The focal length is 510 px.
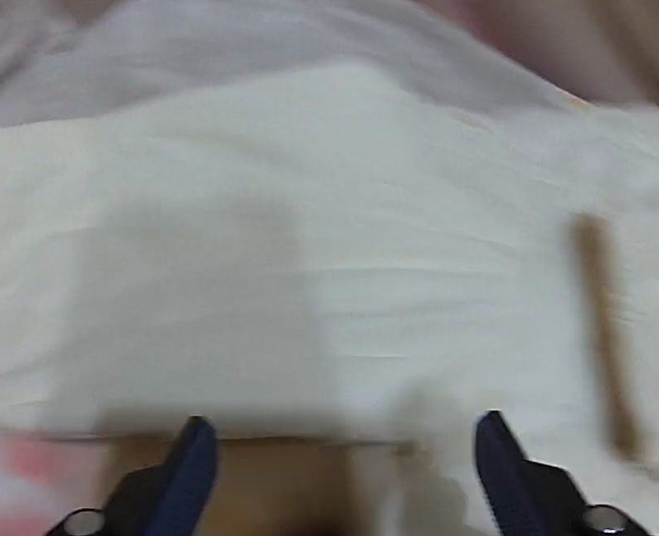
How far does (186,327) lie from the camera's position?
19.5cm

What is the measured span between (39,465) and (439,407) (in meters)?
0.148

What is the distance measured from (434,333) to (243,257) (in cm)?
8.6

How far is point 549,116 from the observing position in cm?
28.5

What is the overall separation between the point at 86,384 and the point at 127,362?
0.061 ft

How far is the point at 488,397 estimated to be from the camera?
0.575 ft

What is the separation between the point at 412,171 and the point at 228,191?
0.275ft

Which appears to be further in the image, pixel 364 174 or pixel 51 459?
pixel 364 174

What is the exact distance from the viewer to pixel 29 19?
1.152ft

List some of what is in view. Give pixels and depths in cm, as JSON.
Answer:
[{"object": "cream quilted jacket", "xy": [263, 264], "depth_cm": 21.3}, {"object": "tan cuff", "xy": [605, 330], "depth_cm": 18.4}]

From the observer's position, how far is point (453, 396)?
6.96 inches

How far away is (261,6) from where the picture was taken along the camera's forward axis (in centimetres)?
29.6

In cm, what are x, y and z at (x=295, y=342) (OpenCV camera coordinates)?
(-1.3, 2.8, 19.3)

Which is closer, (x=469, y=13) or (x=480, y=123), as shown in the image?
(x=480, y=123)

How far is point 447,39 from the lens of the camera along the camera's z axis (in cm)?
30.7

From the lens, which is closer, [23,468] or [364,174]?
[23,468]

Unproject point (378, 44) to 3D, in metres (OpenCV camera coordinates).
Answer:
(0.030, -0.138, 0.292)

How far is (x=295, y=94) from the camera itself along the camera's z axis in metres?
0.229
